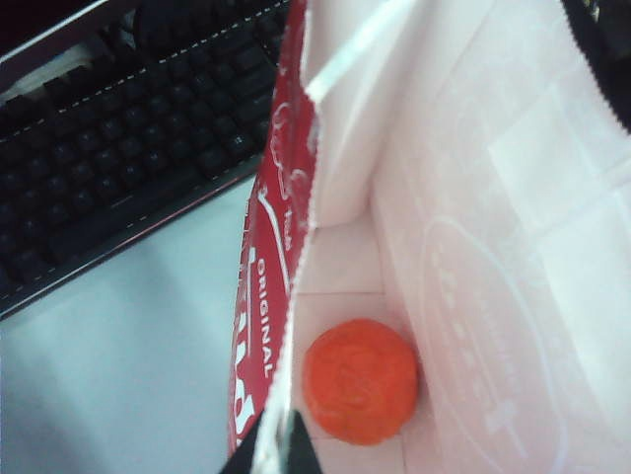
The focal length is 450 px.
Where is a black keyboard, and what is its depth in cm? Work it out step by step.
Pixel: (102, 165)
Edge pixels: (90, 67), (176, 215)
Apparent size = sqrt((176 - 90)**2 + (215 - 67)**2) = 171 px
Physical size ~ 13.8 cm
Distance = focal length * physical size / apparent size = 450 * 13.8 / 171 = 36.3 cm
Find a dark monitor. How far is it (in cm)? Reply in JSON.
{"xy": [37, 29], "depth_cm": 23.6}
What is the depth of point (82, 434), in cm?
31.0
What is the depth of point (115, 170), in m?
0.34
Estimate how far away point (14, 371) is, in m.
0.32
